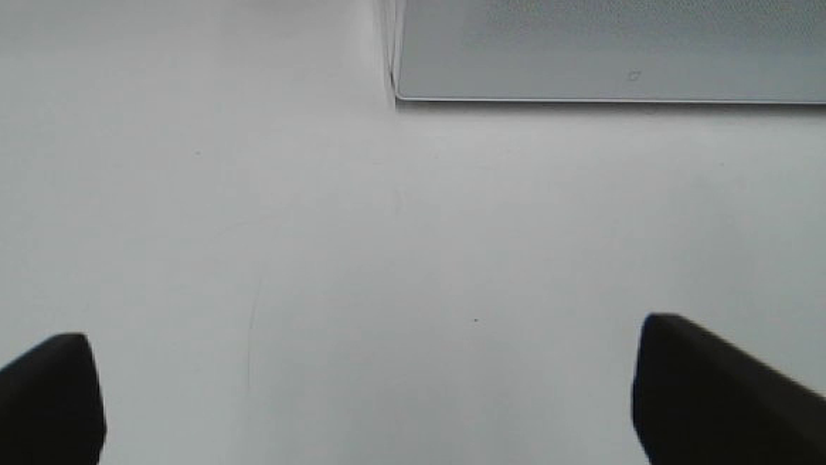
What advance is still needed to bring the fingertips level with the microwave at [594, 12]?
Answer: 39.5 cm
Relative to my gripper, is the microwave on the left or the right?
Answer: Right
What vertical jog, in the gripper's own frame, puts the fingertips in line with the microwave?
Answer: 4.1 cm up
